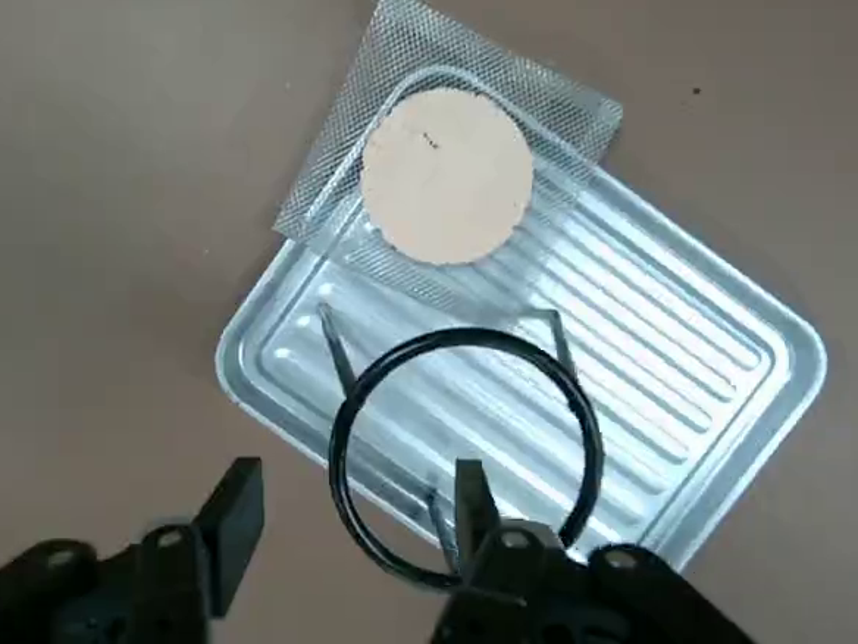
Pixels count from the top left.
Prompt: What is the depth gap between the gripper fingertips and the ribbed silver tray seen at column 711, row 365, along the approach direction only? A rough figure will do.
Response: Approx. 14 cm

Prompt: Relative to where the hand is now, is the ribbed silver tray seen at column 711, row 365 left or right?
Response: Right

